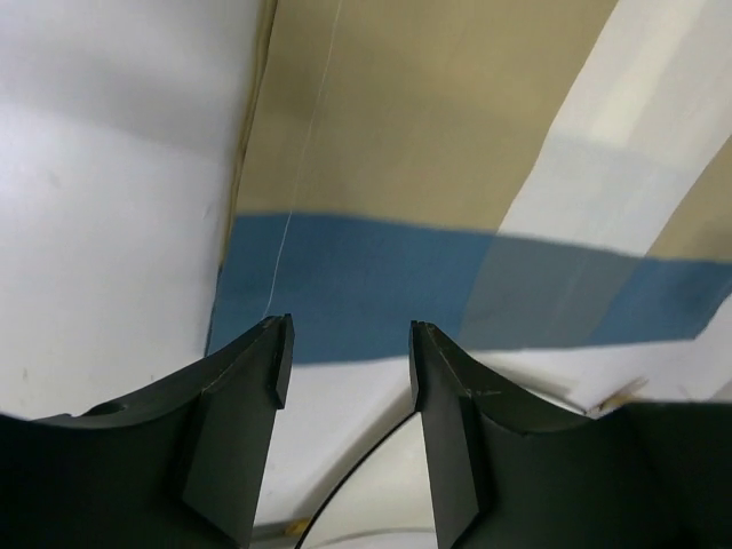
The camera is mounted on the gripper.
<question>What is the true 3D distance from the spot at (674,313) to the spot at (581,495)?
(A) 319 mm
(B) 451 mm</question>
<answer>(B) 451 mm</answer>
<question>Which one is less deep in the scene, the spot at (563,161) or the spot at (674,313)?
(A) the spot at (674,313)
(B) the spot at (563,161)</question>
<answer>(B) the spot at (563,161)</answer>
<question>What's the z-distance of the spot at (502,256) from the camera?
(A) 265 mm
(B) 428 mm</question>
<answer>(A) 265 mm</answer>
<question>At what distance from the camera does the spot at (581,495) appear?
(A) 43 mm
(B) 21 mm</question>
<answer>(A) 43 mm</answer>
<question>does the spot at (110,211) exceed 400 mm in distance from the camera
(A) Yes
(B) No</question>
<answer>(B) No</answer>
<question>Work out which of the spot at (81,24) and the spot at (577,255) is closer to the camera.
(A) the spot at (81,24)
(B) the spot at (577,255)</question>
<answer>(A) the spot at (81,24)</answer>
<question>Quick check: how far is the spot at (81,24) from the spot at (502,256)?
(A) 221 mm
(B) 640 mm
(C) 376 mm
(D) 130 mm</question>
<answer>(A) 221 mm</answer>
